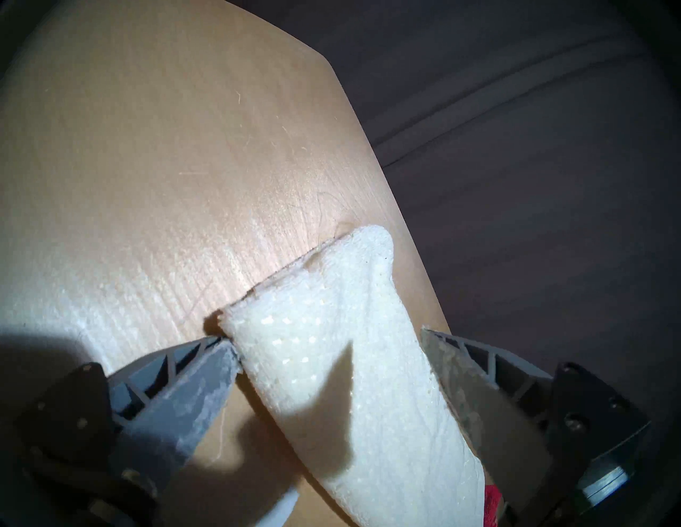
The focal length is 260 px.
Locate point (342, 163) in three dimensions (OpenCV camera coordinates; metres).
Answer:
(0.007, -0.105, 0.271)

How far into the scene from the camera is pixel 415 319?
297mm

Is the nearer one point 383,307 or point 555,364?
point 383,307

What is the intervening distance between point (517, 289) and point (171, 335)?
97.3 centimetres

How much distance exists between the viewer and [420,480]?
0.16 m

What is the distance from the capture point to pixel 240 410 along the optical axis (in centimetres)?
10.6

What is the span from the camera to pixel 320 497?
120 mm

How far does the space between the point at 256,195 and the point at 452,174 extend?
80.3cm

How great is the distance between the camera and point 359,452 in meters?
0.12

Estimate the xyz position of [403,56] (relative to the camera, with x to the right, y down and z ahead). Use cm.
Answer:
(21.3, -65.1, 73.7)

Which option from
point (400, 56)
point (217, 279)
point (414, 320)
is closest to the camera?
point (217, 279)

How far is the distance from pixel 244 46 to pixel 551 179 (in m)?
0.86

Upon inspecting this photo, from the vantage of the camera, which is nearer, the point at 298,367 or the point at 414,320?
the point at 298,367

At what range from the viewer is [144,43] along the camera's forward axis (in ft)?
0.38

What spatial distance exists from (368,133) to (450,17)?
451 millimetres

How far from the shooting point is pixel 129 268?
9.0 cm

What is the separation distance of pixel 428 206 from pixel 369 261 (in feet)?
2.50

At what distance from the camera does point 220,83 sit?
0.524 ft

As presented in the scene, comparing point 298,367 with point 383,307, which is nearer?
point 298,367

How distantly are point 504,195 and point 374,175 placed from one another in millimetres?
623

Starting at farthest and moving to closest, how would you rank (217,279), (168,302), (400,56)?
(400,56)
(217,279)
(168,302)

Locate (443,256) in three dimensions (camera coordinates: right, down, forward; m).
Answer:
(0.376, -0.018, 0.894)

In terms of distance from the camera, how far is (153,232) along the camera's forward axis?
101 millimetres
